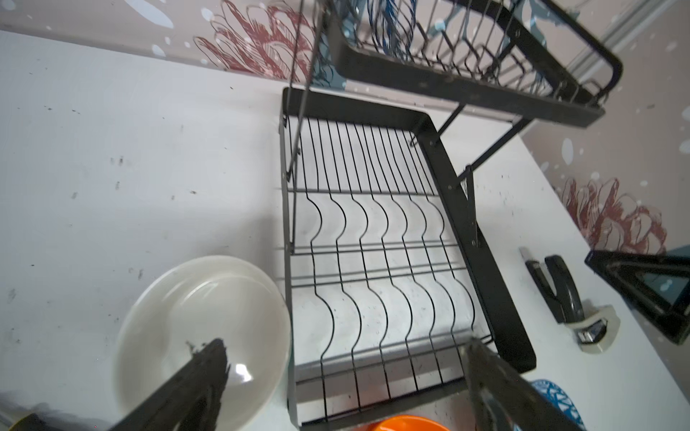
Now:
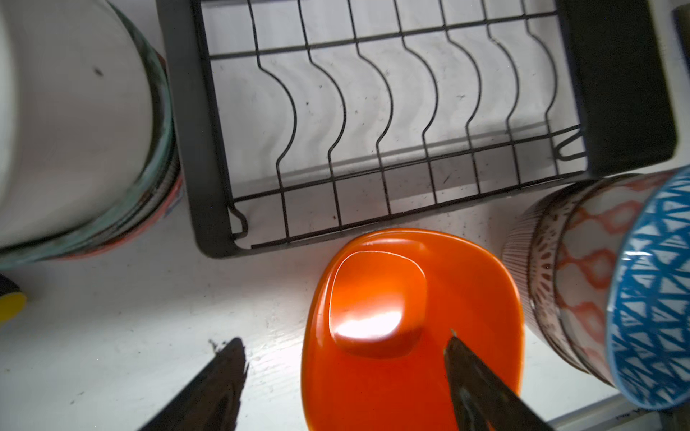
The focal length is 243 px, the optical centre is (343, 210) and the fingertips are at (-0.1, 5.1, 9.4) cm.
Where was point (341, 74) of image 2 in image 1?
[357, 294]
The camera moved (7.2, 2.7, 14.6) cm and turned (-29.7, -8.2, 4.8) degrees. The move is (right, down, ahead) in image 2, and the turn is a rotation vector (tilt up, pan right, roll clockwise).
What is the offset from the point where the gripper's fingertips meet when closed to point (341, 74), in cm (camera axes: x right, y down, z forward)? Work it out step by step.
Match in image 1: (357, 294)
Lens distortion: small, but non-square pixels can throw off triangulation
Depth ≈ 18.3 cm
Right of the camera ≈ -0.2 cm
Down from the camera ≈ -9.6 cm
Offset = (right, down, depth) - fingertips = (-0.2, -9.6, 18.3) - (-0.1, 5.1, 9.4) = (-0.1, -14.7, 8.9) cm
Between the fingers? no
